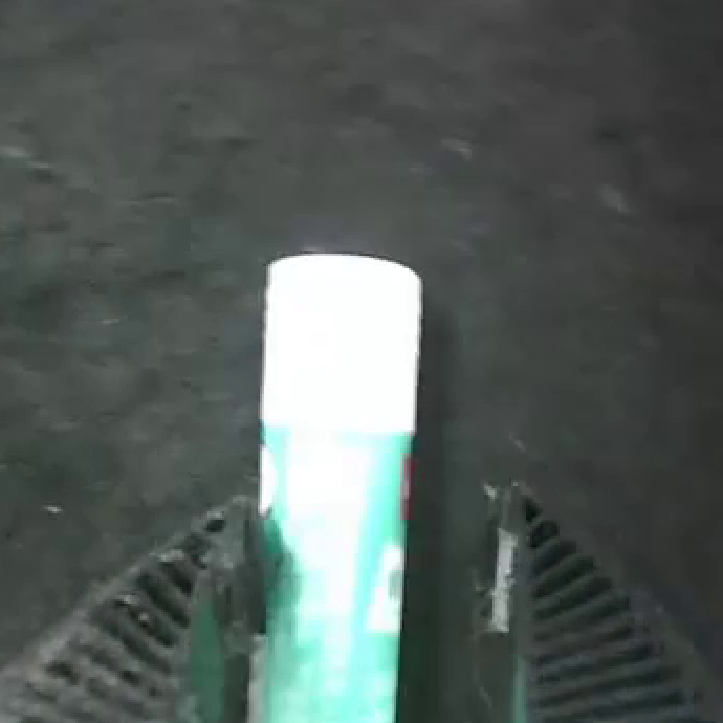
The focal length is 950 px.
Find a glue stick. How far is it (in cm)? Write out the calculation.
Pixel: (336, 380)
Edges: (267, 584), (401, 592)
Size in the image = √((401 − 267)² + (592 − 584)²) = 134 px
Real size ≈ 1.9 cm
Depth = focal length × real size / size in the image = 950 × 1.9 / 134 = 13.5 cm
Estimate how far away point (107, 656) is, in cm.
10.2
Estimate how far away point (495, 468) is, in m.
0.144
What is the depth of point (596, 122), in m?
0.148
